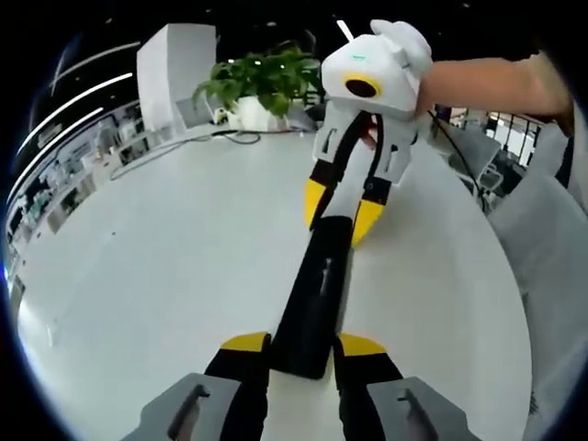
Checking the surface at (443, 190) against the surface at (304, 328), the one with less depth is the surface at (304, 328).
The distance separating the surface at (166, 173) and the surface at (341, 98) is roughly 42 cm.
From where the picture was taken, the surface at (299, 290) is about 13 cm away.
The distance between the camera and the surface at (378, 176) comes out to 15 cm.
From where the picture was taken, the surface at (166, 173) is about 36 cm away.
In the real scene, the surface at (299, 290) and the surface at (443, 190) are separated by 33 cm, point to point.
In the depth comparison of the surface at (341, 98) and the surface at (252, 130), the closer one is the surface at (341, 98).
